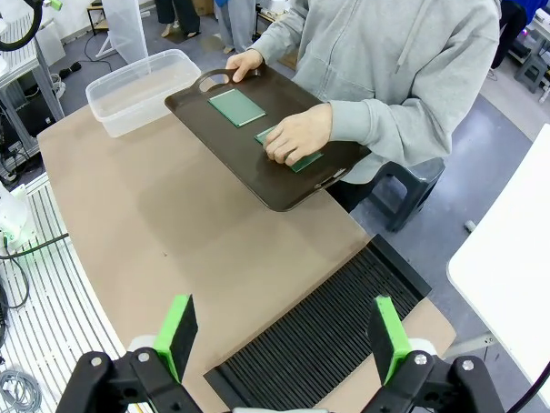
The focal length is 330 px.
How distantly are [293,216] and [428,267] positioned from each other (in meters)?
1.224

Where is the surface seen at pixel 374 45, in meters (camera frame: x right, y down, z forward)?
(0.195, -0.318, 0.569)

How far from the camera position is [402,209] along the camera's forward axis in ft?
5.299

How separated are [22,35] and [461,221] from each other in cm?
307.0

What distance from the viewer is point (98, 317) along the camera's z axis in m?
0.724

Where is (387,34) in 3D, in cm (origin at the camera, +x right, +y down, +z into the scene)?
(21.3, -32.9, 53.4)

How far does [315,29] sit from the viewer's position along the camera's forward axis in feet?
2.210

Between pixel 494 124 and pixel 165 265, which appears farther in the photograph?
pixel 494 124

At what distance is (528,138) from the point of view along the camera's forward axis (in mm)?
2321

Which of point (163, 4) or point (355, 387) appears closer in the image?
point (355, 387)

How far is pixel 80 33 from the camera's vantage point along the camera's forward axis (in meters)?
2.489

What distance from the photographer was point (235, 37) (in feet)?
7.244

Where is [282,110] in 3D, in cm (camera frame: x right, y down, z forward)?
(1.6, -21.2, 70.0)

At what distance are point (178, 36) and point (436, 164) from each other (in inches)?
92.98

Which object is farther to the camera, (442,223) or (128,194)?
(442,223)

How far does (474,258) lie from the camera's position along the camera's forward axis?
738 mm

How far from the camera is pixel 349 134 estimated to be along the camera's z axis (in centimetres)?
55.8

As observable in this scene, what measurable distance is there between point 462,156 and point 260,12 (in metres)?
1.876

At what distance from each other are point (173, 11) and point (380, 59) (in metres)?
2.587

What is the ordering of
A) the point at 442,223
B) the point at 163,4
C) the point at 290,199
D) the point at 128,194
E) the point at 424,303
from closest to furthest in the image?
the point at 290,199 → the point at 424,303 → the point at 128,194 → the point at 442,223 → the point at 163,4

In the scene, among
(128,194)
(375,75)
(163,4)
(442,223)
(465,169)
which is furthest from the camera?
(163,4)

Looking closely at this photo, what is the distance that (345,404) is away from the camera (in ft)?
1.808

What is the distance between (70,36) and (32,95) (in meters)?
1.099
